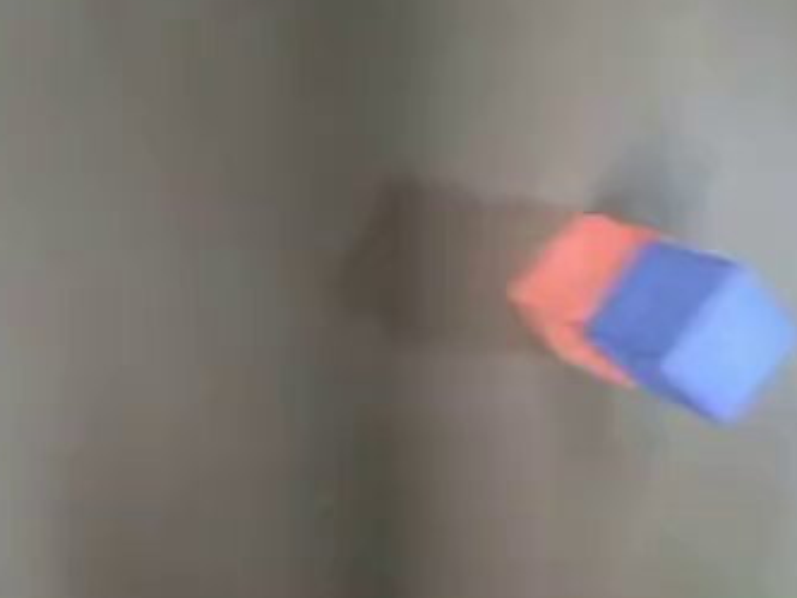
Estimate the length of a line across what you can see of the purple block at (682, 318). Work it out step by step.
True span ≈ 8.3 cm
Endpoints: (622, 274), (764, 380)
Span in pixels = √((764 - 622)² + (380 - 274)²) = 177 px
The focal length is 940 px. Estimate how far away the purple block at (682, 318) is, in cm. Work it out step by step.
Distance = focal length × true span / span in pixels = 940 × 8.3 / 177 = 44.1 cm
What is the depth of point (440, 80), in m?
0.459
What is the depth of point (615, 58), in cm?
49.3
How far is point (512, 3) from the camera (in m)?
0.460
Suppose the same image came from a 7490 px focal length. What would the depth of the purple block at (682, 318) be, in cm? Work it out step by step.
Distance = focal length × true span / span in pixels = 7490 × 8.3 / 177 = 351.2 cm
